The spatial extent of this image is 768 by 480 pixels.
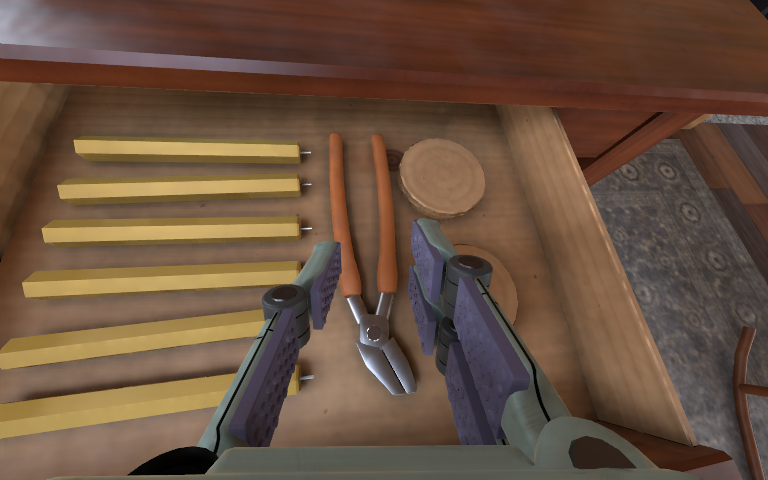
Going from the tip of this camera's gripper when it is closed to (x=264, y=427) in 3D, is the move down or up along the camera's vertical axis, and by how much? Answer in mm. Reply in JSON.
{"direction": "down", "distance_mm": 27}

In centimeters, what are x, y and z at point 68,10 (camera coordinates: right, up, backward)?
(-19.1, 13.9, -16.4)

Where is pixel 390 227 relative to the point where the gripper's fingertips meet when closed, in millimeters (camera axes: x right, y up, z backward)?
(10, 27, -112)

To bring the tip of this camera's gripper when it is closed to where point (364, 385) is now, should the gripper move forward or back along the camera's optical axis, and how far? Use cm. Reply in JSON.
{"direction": "forward", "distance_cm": 7.7}

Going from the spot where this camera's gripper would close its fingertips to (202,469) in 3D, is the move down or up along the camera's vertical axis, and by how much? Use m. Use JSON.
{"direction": "down", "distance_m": 0.022}

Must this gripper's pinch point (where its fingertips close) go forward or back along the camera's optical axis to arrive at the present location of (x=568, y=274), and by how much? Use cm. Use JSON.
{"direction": "forward", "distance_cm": 11.7}

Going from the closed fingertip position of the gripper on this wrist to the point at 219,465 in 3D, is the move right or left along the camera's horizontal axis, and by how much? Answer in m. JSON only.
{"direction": "left", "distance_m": 0.018}

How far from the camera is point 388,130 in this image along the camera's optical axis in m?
0.301

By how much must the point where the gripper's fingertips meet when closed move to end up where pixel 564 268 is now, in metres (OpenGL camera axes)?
(0.171, -0.010, -0.121)

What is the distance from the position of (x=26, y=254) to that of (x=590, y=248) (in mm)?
443

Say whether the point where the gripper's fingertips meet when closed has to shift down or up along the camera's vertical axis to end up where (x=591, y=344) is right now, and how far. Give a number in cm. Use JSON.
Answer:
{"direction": "down", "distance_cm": 7.2}

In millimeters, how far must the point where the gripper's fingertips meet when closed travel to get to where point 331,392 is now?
127

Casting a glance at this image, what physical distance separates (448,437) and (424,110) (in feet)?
1.062

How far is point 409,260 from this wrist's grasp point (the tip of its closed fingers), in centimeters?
12.3

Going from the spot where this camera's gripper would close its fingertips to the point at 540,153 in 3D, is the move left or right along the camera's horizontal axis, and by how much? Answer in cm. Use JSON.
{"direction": "right", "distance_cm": 16.2}

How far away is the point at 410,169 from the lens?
0.267 metres

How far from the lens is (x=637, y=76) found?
0.227m

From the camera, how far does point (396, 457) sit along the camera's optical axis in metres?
0.038

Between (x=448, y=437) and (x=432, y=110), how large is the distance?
32.5 cm

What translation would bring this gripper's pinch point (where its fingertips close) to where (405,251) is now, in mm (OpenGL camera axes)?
(24, 5, -122)
